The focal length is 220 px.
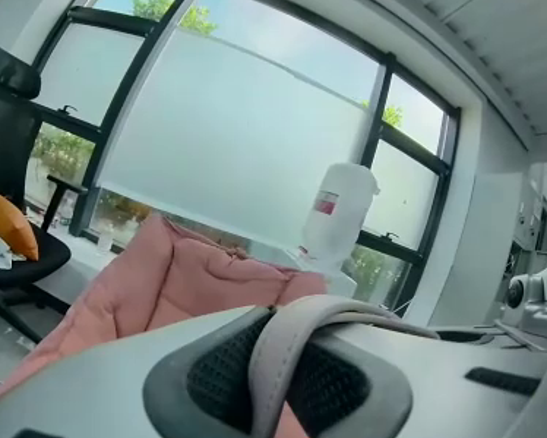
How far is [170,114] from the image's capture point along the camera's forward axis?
130.0 cm

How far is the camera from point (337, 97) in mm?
1529

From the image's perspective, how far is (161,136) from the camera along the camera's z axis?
1.31m

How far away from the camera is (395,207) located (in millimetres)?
1707

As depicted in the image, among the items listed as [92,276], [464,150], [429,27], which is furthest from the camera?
[464,150]

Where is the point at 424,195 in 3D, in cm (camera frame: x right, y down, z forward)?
(135.3, -18.7, 176.4)

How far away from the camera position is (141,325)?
1.756 ft

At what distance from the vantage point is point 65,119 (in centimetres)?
109.6

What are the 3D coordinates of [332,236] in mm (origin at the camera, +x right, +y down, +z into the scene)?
(266, 81, 984)

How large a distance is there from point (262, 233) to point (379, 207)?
0.95 meters

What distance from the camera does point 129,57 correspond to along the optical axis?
3.739 ft

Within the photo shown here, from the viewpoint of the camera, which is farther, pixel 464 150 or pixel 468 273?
pixel 464 150

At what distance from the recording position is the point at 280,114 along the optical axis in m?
1.46

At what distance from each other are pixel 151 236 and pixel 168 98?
1.14 metres

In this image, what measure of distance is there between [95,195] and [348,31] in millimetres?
2333

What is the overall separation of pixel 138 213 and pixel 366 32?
88.56 inches

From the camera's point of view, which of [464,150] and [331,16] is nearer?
[331,16]

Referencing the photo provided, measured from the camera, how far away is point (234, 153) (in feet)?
4.67

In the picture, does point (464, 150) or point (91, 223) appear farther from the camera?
point (464, 150)

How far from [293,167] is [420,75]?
153.6cm

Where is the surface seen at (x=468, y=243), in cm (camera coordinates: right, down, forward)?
(152.2, 22.5, 142.6)

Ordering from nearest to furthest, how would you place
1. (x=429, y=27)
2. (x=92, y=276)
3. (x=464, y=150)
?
1. (x=92, y=276)
2. (x=429, y=27)
3. (x=464, y=150)

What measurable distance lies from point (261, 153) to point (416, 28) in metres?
1.62
